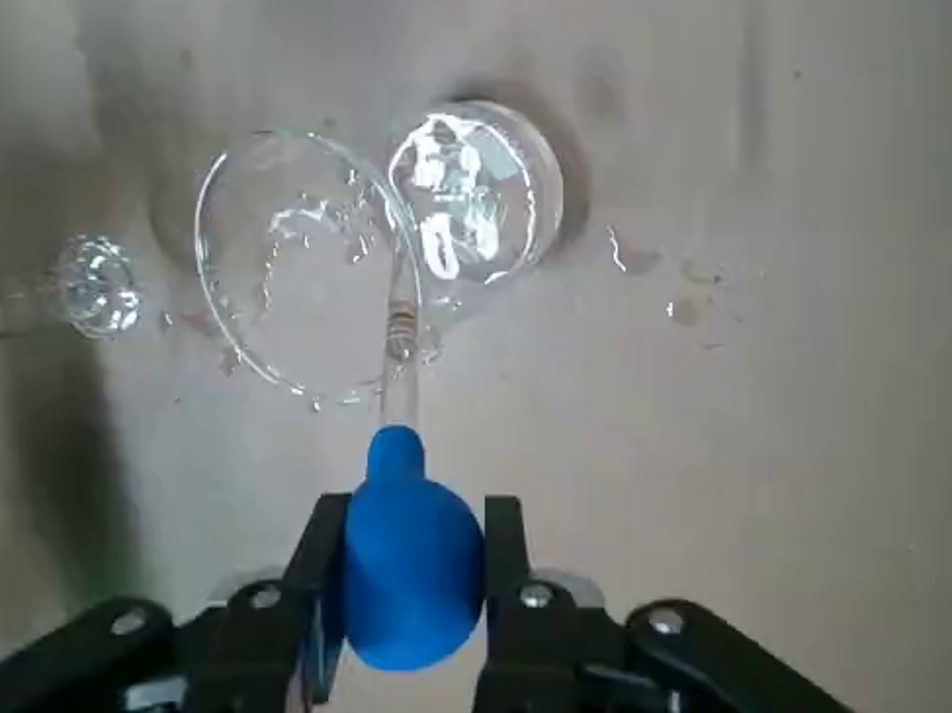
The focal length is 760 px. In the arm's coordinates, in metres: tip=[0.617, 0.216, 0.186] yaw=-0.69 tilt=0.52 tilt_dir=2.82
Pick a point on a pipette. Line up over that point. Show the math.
Pipette: at (405, 442)
Going straight down, the gripper lands at: (656, 283)
Offset right in the image ≈ -0.008 m
Offset up in the image ≈ 0.016 m (measured parallel to the ground, though from here the point appears below the landing spot)
Image right, in the arm's axes = (cos(yaw), sin(yaw)) = (cos(-0.69), sin(-0.69)) = (0.771, -0.637)
Image up, in the arm's axes = (-sin(yaw), cos(yaw)) = (0.637, 0.771)
Move = offset right × image right + offset up × image up = -0.008 × (0.771, -0.637) + 0.016 × (0.637, 0.771) = (0.004, 0.017) m
New position = tip + move = (0.617, 0.216) + (0.004, 0.017) = (0.621, 0.233) m
Length of the move = √(0.004² + 0.017²) = 0.017 m
Lined up to begin with (within 0.02 m)? 0.017 < 0.02, so yes
